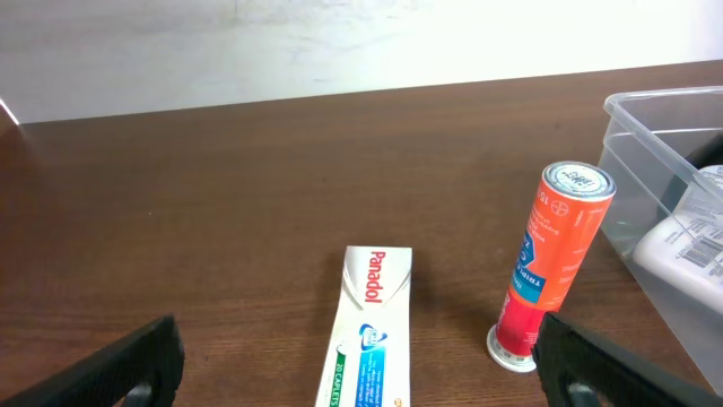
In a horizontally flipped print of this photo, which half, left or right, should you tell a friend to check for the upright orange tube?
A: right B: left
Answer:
B
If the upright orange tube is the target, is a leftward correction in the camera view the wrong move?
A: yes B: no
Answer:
A
